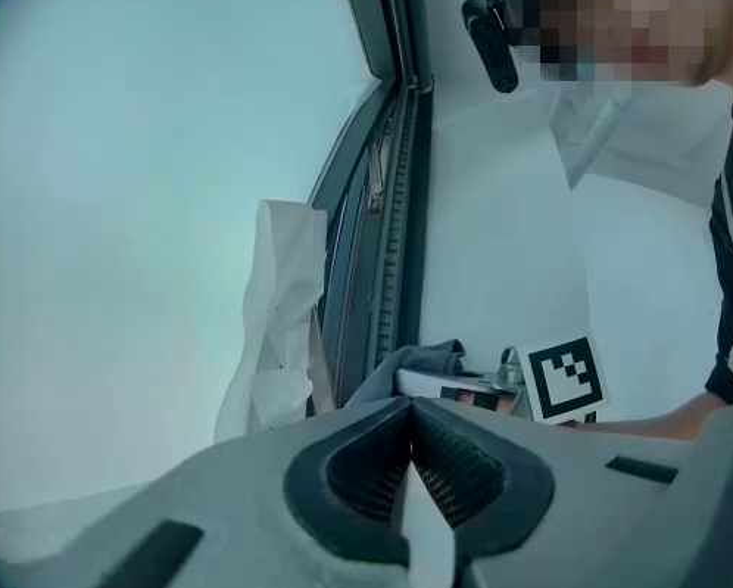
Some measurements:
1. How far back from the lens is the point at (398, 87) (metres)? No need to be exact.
0.35 m.
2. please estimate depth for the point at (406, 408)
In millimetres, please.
94 mm.
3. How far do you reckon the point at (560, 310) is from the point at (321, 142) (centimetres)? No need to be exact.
44 cm.
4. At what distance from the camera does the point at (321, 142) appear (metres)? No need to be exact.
0.31 m.
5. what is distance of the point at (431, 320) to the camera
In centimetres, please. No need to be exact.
30 cm.
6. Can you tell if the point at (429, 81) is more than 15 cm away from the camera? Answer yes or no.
Yes.
